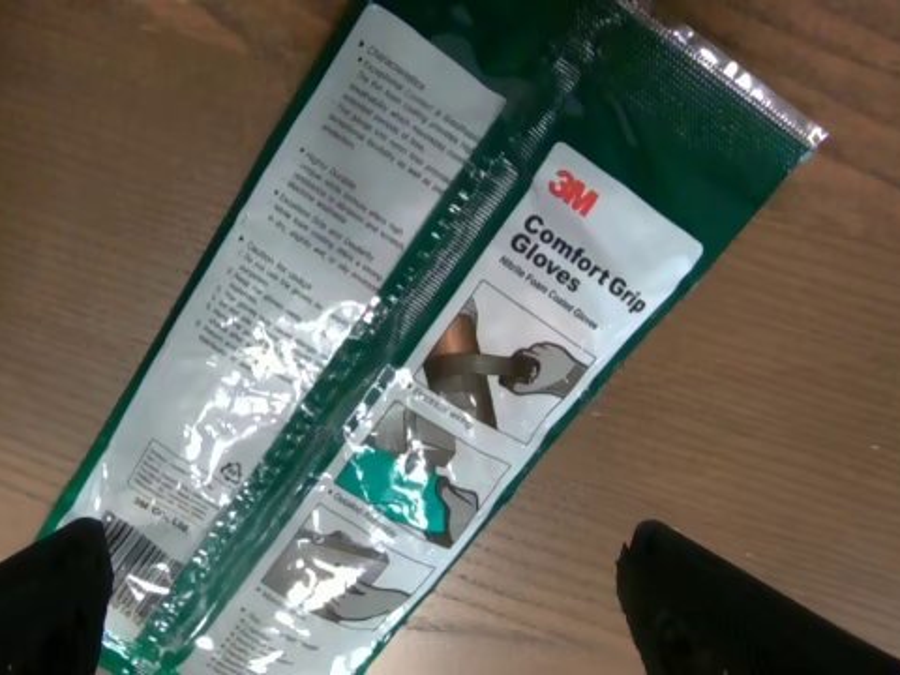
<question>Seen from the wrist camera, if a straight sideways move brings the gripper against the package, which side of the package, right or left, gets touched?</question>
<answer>left</answer>
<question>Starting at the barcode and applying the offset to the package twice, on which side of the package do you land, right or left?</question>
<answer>right</answer>
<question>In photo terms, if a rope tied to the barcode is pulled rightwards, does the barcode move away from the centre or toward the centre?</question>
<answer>toward the centre</answer>
